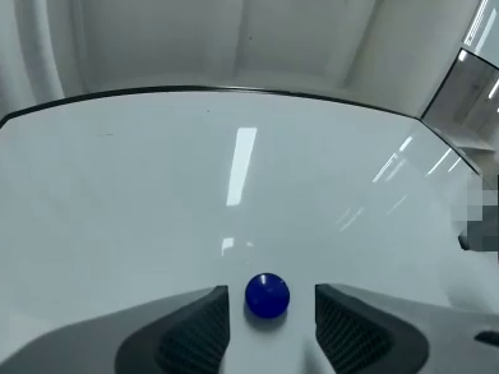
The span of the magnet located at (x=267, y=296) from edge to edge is 1 inch.
